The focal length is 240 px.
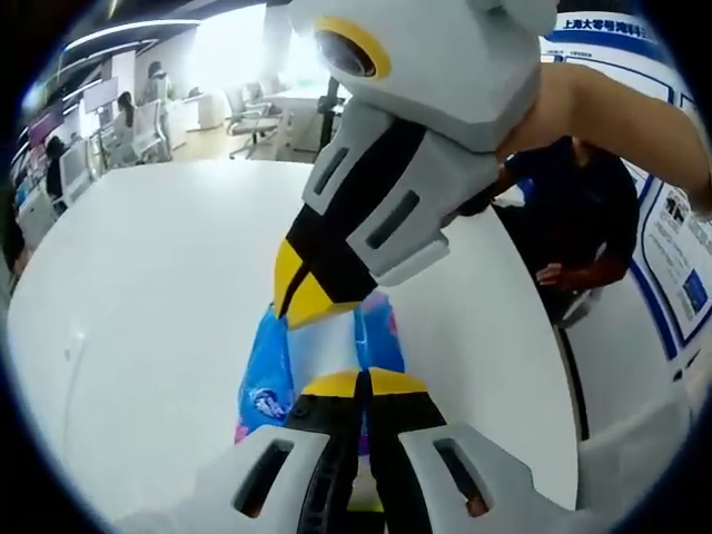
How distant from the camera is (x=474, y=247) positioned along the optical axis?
315mm

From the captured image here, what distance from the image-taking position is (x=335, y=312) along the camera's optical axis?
10.5 cm

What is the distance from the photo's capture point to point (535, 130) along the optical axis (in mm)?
61

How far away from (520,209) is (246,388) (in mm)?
948

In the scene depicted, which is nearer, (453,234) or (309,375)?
(309,375)

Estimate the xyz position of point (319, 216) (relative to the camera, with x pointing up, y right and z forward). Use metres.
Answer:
(0.022, -0.020, 0.104)

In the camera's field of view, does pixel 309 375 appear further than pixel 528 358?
No

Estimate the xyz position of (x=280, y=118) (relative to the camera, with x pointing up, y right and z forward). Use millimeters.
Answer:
(1546, -885, 2023)

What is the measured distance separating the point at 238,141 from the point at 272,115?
0.832 m

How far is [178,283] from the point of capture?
192 millimetres

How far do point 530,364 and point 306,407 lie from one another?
239mm

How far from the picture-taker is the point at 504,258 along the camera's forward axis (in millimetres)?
312

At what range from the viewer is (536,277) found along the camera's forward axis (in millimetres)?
576

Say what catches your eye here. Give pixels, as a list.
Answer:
- white table (145, 278)

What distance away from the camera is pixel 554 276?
1.766 feet

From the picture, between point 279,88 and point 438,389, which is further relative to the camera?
point 279,88

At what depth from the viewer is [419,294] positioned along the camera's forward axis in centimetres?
23.7

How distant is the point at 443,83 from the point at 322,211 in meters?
0.075
